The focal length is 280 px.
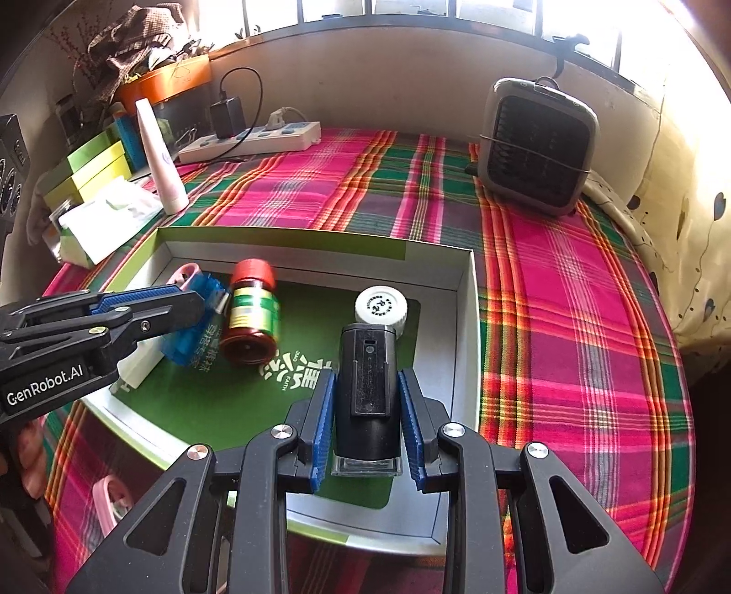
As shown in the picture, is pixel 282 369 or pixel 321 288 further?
pixel 321 288

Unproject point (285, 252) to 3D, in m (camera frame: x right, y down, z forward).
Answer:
(-0.051, -0.035, 0.175)

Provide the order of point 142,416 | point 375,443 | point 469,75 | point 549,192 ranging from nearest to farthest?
point 375,443 → point 142,416 → point 549,192 → point 469,75

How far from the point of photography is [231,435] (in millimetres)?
120

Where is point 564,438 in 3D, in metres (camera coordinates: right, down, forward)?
(0.109, 0.072, 0.111)

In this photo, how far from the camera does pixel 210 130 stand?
20.30 inches

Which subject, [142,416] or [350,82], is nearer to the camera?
[142,416]

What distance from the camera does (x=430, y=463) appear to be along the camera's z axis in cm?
6.9

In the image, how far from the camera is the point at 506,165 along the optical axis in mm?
226

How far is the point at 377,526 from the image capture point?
0.094 metres

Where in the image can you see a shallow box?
(466,320)

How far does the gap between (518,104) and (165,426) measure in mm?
363

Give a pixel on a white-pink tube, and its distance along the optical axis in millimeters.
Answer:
(158, 156), 202 millimeters

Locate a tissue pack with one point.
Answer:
(110, 215)

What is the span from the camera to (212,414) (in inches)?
4.96

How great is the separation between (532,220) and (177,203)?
1.256ft

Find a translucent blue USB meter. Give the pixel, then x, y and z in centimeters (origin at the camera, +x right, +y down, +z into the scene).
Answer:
(197, 338), at (-9.3, 1.8, 13.6)

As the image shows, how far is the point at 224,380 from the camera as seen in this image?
0.138 metres

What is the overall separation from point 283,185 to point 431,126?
0.291m

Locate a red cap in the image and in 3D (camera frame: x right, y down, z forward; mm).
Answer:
(253, 272), at (-58, -18, 140)

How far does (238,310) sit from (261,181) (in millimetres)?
218

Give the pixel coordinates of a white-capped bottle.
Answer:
(382, 309)

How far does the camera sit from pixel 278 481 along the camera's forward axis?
6.4 centimetres
